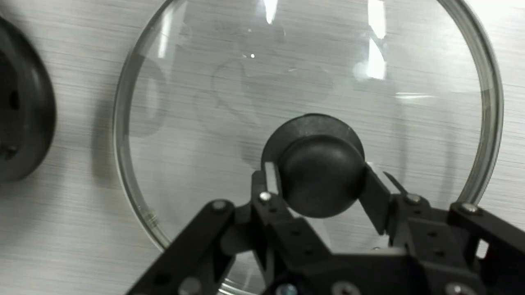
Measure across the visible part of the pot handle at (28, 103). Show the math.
True span ≈ 6.3 cm
Edge pixels: (28, 40), (28, 175)
Apparent span = 175 - 40 = 135 px
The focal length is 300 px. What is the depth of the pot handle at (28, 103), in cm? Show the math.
Depth = focal length · true span / apparent span = 300 · 6.3 / 135 = 14.0 cm
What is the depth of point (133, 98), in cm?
24.1
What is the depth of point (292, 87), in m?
0.24
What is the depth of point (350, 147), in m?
0.15
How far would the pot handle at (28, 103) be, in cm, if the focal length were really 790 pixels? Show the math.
Depth = focal length · true span / apparent span = 790 · 6.3 / 135 = 36.9 cm
